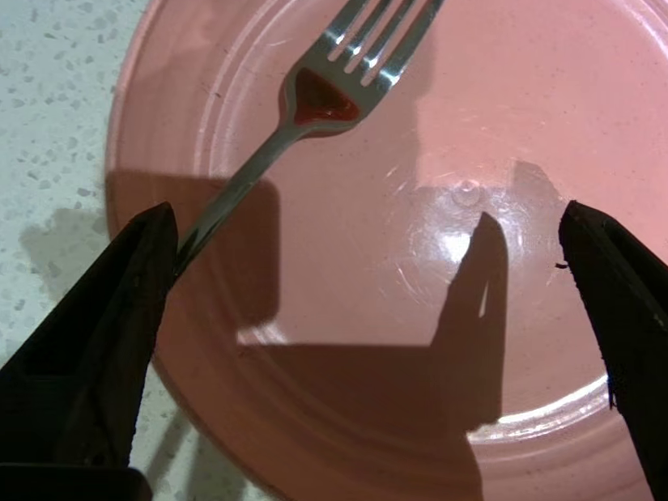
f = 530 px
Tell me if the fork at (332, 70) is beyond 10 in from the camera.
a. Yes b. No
b. No
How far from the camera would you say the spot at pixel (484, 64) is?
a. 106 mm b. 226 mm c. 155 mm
c. 155 mm
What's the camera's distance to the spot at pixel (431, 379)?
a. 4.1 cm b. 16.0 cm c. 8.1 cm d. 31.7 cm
b. 16.0 cm
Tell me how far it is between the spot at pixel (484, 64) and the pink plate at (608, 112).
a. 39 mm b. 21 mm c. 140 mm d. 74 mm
a. 39 mm
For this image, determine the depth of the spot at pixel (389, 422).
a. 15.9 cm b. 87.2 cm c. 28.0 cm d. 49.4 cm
a. 15.9 cm
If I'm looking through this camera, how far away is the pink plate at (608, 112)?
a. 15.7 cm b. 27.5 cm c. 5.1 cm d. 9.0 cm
a. 15.7 cm
